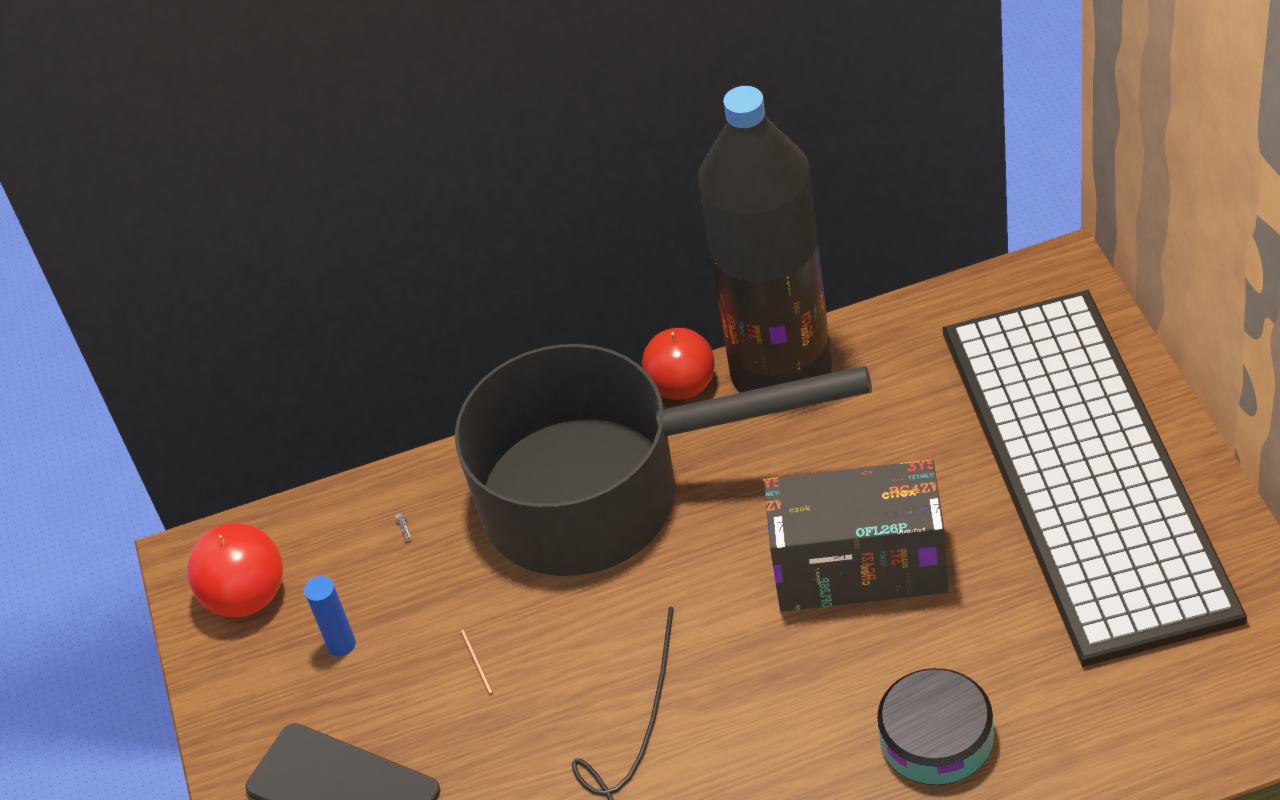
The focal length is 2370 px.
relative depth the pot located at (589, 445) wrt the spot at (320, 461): -0.35m.
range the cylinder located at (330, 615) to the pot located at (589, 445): 0.28m.
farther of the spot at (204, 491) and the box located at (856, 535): The spot at (204, 491).
